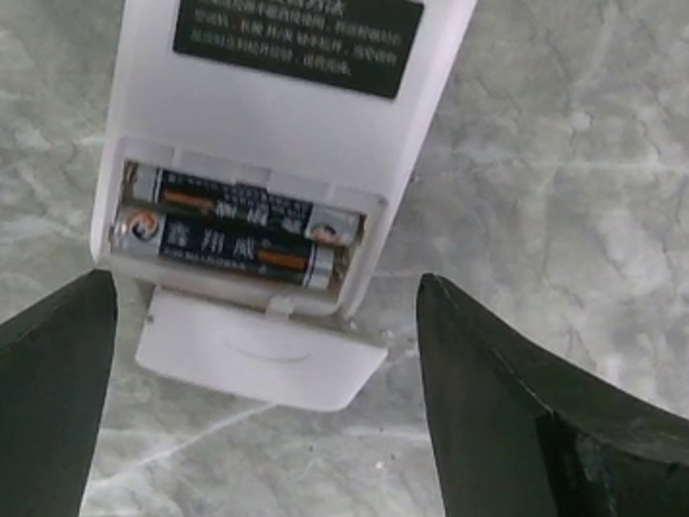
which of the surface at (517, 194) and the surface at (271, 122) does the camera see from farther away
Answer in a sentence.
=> Ranking the surface at (517, 194) and the surface at (271, 122) by depth, the farther comes out as the surface at (517, 194).
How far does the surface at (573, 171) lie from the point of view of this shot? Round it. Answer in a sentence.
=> The surface at (573, 171) is at a depth of 16 cm.
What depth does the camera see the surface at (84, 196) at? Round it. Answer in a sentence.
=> The surface at (84, 196) is at a depth of 15 cm.
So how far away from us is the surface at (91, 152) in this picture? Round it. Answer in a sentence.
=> Looking through the camera, the surface at (91, 152) is about 15 cm away.
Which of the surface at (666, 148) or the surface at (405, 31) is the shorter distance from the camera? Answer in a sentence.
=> Of the two, the surface at (666, 148) and the surface at (405, 31), the one nearest the camera is the surface at (405, 31).
